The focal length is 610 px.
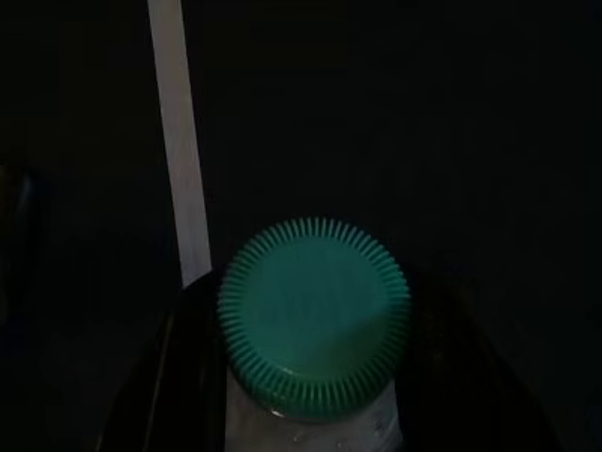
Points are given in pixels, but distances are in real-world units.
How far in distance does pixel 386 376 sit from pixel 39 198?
0.540m

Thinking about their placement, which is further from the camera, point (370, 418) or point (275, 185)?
point (275, 185)

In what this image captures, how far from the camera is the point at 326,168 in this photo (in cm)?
62.1

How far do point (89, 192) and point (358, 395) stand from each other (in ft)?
1.745

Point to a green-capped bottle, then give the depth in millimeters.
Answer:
(316, 317), 83 millimeters

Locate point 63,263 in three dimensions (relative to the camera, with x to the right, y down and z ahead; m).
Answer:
(-0.229, 0.037, 0.566)

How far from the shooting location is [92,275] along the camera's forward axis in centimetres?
57.4

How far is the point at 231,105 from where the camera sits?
581 millimetres

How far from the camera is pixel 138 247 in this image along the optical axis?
585mm

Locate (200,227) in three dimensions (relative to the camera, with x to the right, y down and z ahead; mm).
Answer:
(-100, 1, 586)

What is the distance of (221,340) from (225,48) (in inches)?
20.97

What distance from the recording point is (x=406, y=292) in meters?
0.088

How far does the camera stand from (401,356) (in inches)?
3.36

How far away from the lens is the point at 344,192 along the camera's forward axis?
631 millimetres

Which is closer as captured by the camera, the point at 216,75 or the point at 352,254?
the point at 352,254

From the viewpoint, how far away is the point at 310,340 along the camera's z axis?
0.082 metres

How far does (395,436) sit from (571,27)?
2.504 feet
